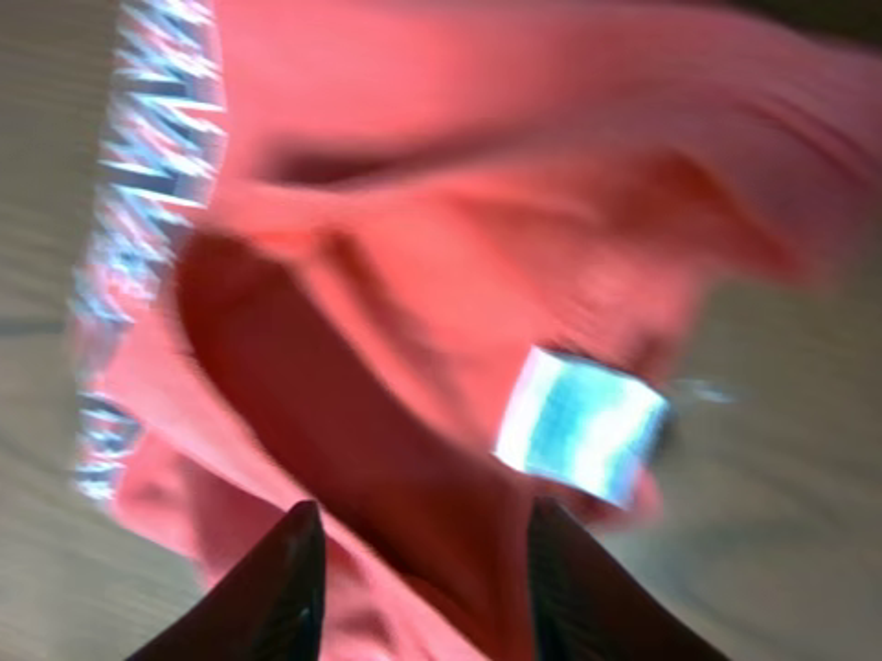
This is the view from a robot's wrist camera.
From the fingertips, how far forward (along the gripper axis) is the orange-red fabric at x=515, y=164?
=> 11.4 cm.
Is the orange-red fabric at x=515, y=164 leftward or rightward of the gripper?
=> Right.
